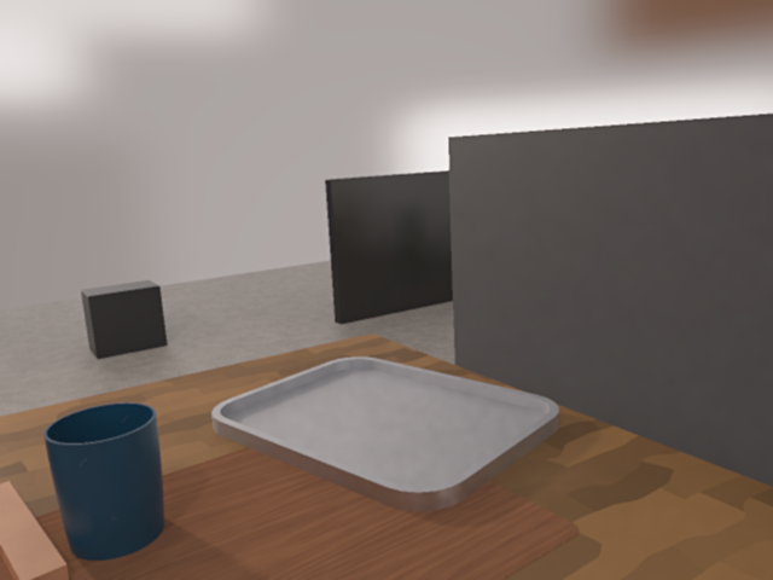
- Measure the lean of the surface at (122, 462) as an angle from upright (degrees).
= 1
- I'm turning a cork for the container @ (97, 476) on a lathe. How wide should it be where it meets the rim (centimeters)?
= 5.4
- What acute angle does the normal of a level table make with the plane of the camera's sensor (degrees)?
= 12
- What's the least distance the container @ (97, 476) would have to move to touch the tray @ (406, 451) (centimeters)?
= 8.8
